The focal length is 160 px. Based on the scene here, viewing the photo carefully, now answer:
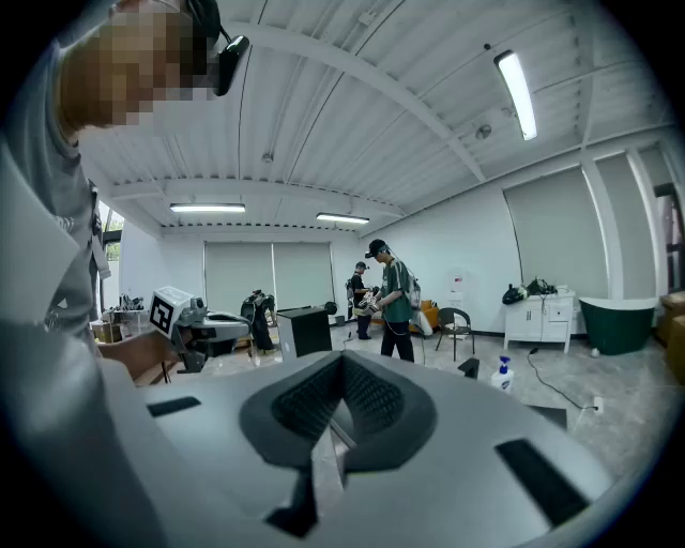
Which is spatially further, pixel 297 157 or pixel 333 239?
pixel 333 239

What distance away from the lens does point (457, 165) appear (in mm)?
1925

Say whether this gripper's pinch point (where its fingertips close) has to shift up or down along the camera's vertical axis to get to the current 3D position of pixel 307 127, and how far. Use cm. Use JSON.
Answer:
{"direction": "up", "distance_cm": 152.3}

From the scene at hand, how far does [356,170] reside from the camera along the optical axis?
2132mm

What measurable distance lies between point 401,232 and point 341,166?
235.9 centimetres

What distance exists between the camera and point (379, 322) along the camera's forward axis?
12.600 feet

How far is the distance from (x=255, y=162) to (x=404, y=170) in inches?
82.53

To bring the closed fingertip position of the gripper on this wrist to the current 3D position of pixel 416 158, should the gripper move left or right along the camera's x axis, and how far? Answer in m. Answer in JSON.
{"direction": "right", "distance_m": 1.037}

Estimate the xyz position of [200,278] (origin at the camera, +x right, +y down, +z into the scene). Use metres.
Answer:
(-3.445, 0.180, 3.214)

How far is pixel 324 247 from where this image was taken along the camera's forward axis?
481.8 cm

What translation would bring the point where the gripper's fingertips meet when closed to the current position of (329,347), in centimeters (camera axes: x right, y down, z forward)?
(-11.1, 62.7, 126.5)

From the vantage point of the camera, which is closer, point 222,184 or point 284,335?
point 284,335

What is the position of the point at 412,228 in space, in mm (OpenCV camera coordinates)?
(1629, -996, 3525)

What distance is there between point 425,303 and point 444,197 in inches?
83.86

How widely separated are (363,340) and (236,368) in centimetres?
239.6

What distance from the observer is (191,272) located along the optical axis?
3103 millimetres

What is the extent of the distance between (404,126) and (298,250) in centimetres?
378.5

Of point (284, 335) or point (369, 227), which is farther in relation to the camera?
point (369, 227)

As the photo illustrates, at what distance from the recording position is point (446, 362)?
1813mm

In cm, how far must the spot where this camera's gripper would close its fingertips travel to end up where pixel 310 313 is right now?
121.8

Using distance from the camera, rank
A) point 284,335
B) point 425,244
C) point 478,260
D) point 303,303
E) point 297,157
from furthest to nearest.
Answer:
1. point 303,303
2. point 425,244
3. point 478,260
4. point 297,157
5. point 284,335

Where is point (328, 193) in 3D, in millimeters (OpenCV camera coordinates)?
(-243, -1339, 2611)

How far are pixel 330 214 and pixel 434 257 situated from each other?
2.266m

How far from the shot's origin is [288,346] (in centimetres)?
125.5

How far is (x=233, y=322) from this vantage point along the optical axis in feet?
0.837

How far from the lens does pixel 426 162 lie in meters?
1.924

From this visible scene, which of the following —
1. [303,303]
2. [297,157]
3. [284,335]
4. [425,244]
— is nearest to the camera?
[284,335]
